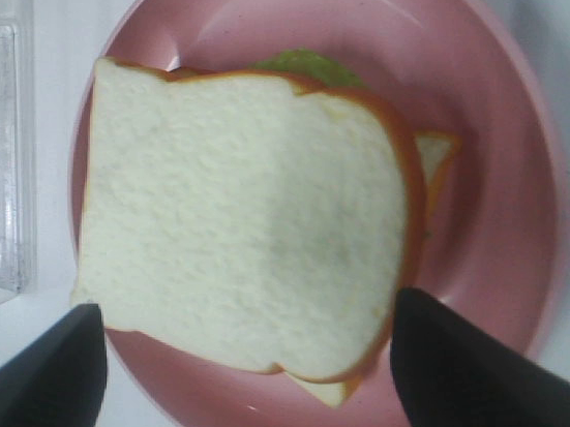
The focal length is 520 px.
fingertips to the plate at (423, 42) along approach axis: 3.2 in
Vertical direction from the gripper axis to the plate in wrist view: Up
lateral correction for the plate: Right
